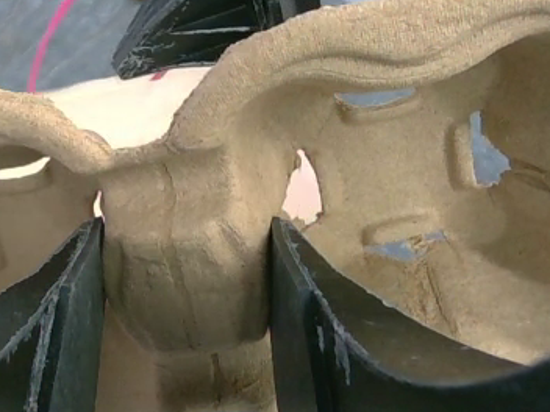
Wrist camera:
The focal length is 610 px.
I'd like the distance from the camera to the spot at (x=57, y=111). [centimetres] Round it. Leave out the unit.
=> 12
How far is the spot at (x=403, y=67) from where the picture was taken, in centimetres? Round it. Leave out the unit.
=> 11
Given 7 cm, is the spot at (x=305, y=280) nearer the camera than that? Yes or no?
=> no
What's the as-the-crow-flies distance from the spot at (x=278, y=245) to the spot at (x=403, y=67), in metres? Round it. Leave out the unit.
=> 0.04
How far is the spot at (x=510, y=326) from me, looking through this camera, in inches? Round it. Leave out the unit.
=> 6
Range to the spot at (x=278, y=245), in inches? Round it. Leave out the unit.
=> 5
